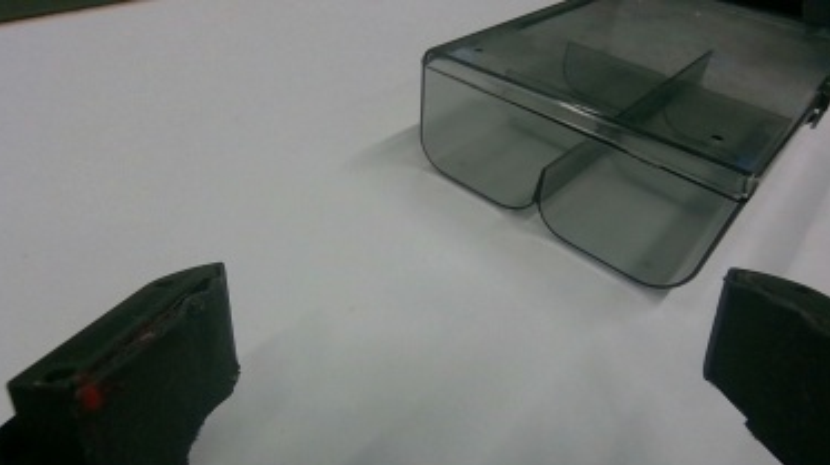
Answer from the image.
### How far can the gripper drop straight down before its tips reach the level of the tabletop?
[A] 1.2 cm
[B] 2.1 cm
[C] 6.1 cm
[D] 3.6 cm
D

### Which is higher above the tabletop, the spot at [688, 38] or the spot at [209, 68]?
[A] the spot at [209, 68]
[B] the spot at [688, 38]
B

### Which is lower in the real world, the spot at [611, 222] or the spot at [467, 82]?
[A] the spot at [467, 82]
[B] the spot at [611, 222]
B

